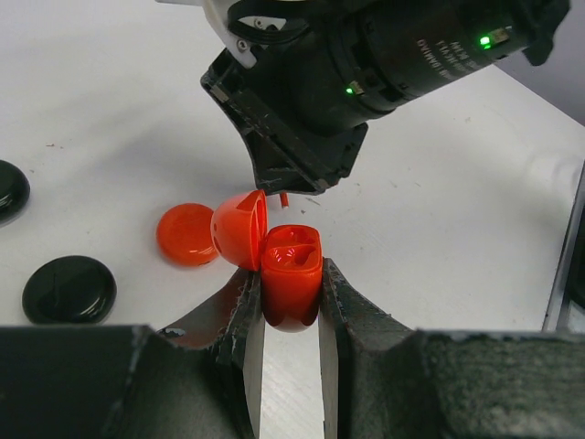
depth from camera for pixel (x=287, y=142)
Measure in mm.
It's 200 mm away.
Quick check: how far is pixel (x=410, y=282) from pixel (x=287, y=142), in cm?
Roughly 18.0 cm in a straight line.
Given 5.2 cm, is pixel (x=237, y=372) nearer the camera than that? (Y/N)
N
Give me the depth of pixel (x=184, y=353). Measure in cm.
Depth: 4.3 cm.
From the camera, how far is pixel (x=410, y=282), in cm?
I'd estimate 31.0 cm.
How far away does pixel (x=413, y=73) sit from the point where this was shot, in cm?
It's 14.8 cm away.
